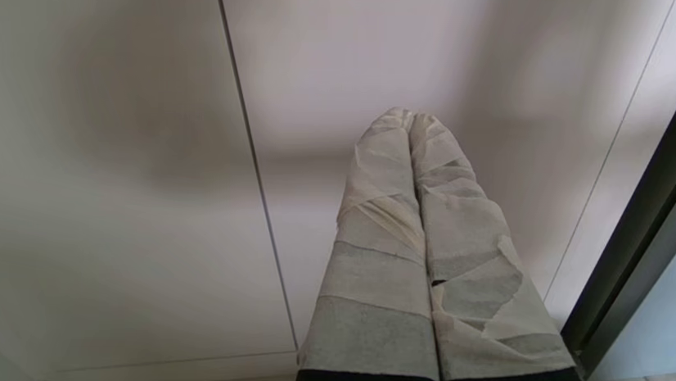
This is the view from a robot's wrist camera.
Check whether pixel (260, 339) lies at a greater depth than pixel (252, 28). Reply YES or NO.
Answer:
YES
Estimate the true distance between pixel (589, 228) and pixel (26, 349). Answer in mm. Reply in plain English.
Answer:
Measured point to point, pixel (589, 228) and pixel (26, 349) are 944 millimetres apart.
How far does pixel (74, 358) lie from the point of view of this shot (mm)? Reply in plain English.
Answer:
Looking through the camera, pixel (74, 358) is about 984 millimetres away.
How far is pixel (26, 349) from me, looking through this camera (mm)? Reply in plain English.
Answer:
The picture puts pixel (26, 349) at a depth of 935 millimetres.
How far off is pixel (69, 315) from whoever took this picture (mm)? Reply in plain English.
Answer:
Pixel (69, 315) sits 869 millimetres from the camera.
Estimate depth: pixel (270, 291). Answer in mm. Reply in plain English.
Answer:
From where the picture was taken, pixel (270, 291) is about 886 millimetres away.
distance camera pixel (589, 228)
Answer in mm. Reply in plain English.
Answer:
Pixel (589, 228) is at a depth of 829 millimetres.
